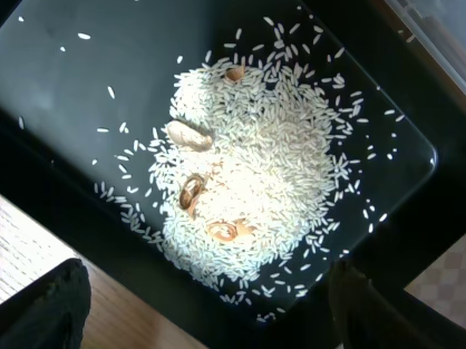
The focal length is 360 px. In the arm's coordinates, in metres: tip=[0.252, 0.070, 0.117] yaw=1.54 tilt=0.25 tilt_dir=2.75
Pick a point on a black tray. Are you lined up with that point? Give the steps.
Black tray: at (34, 81)
Spot straight below the gripper: (187, 160)
Error right in the image ≈ -0.084 m
Error up in the image ≈ 0.045 m
Image right, in the arm's axes = (cos(yaw), sin(yaw)) = (cos(1.54), sin(1.54)) = (0.031, 1.000)
Image up, in the arm's axes = (-sin(yaw), cos(yaw)) = (-1.000, 0.031)
Move = error right · image right + error up · image up = -0.084 · (0.031, 1.000) + 0.045 · (-1.000, 0.031) = (-0.048, -0.083) m
Target = tip + move = (0.252, 0.070) + (-0.048, -0.083) = (0.204, -0.013) m
Length of the move = √((-0.048)² + (-0.083)²) = 0.096 m
Lined up (within 0.02 m)? 0.096 ≥ 0.02, so no
